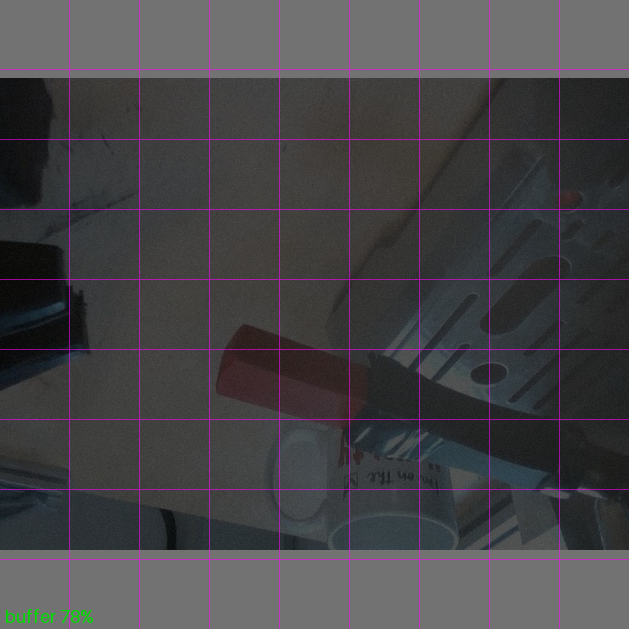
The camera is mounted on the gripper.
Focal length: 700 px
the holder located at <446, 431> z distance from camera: 22.5 centimeters
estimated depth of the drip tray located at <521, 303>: 33.6 centimeters
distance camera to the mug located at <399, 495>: 41.6 centimeters
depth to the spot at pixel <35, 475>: 55.8 centimeters
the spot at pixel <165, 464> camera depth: 56.2 centimeters
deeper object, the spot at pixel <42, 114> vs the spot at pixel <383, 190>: The spot at pixel <383, 190>
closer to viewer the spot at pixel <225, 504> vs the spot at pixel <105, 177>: The spot at pixel <105, 177>
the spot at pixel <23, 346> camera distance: 20.5 centimeters
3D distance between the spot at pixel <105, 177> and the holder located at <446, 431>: 21.9 centimeters
